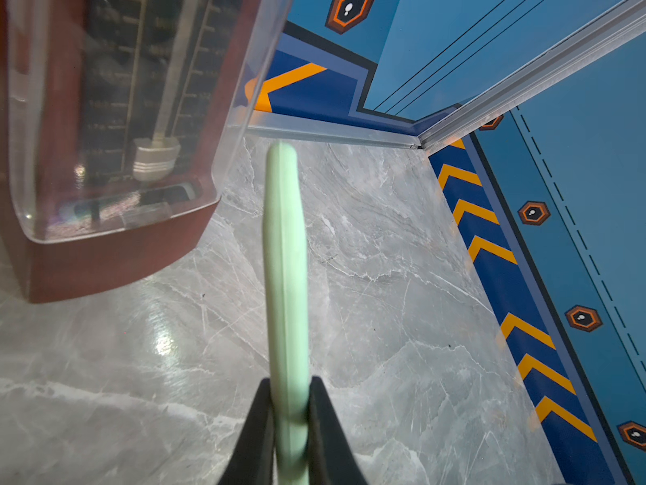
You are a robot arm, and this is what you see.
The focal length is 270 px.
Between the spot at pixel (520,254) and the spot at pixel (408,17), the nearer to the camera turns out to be the spot at pixel (408,17).
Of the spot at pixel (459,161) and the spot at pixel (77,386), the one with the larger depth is the spot at pixel (459,161).
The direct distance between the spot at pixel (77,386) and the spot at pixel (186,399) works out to 56 millimetres.
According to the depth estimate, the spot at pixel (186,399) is 157 millimetres from the camera.
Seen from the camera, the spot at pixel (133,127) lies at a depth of 78 millimetres.
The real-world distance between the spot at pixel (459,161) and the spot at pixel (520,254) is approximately 218 millimetres.
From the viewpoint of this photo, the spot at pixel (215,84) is 85 millimetres away.
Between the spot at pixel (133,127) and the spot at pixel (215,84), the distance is 29 millimetres.
